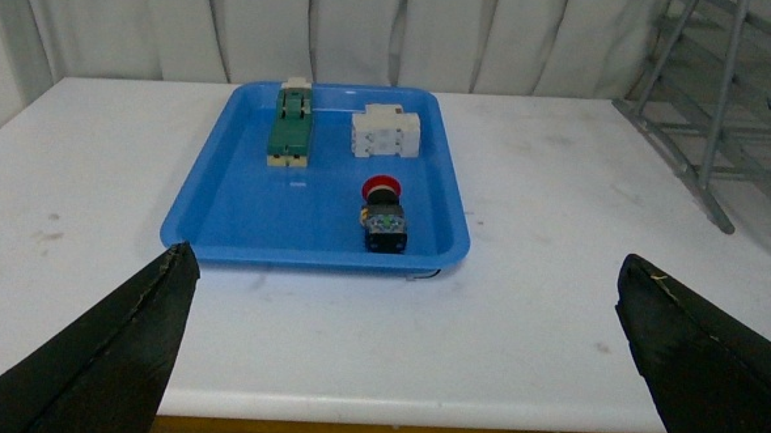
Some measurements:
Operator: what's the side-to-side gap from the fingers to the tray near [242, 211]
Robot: 11.5 cm to the left, more or less.
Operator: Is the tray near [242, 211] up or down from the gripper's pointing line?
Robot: Shift down.
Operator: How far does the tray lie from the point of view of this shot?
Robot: Roughly 51.3 cm.
